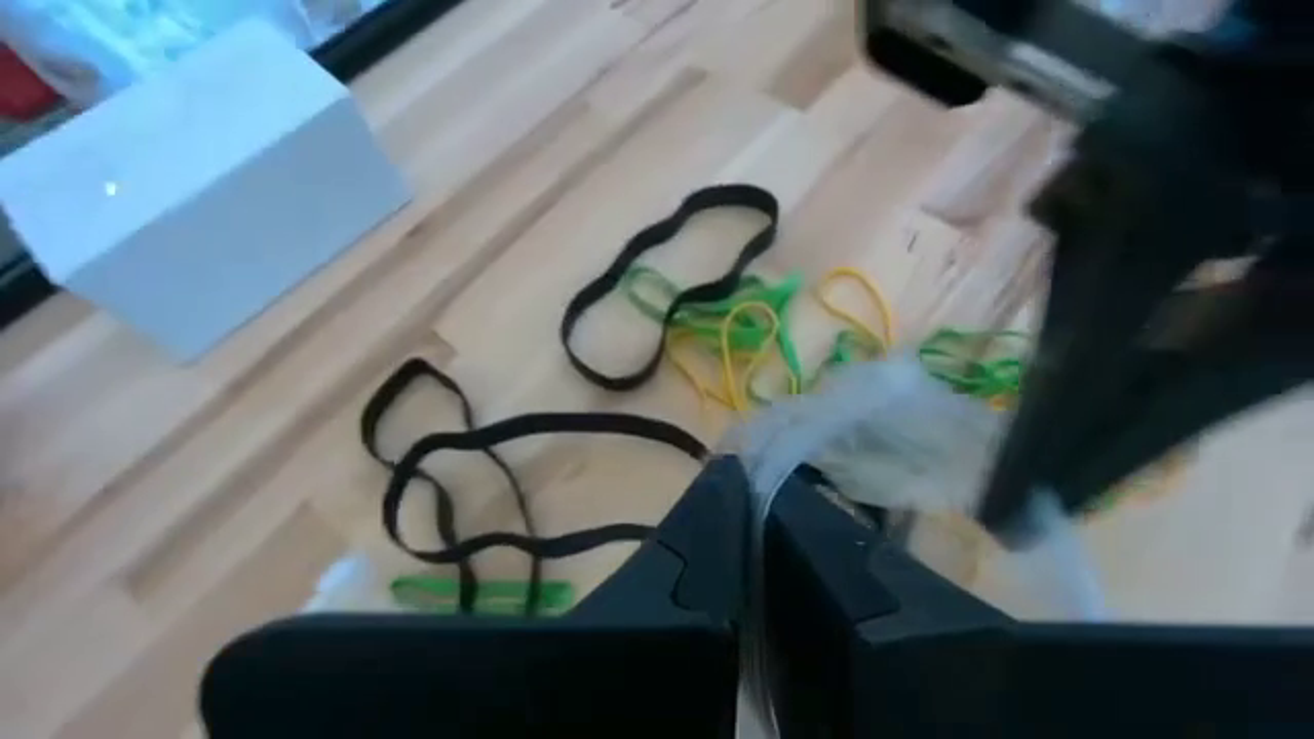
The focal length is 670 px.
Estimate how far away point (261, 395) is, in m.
0.347
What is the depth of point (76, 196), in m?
0.312
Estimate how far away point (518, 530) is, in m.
0.300
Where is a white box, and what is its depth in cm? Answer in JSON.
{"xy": [208, 185], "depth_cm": 31.1}
